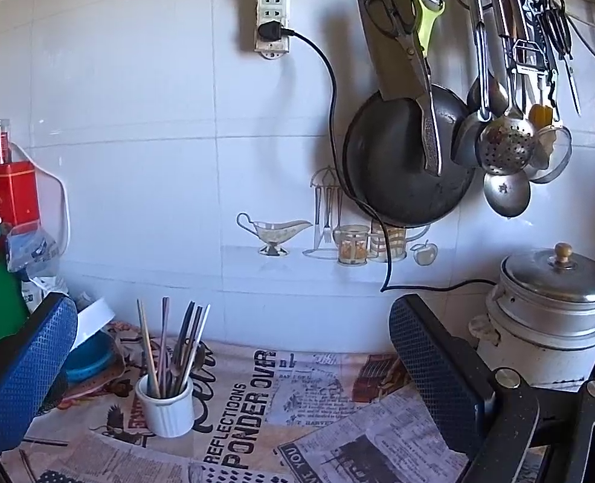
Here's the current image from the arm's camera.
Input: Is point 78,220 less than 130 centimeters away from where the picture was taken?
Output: yes
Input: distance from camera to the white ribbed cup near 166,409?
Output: 51.2 centimeters
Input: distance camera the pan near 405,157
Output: 54.3 centimeters
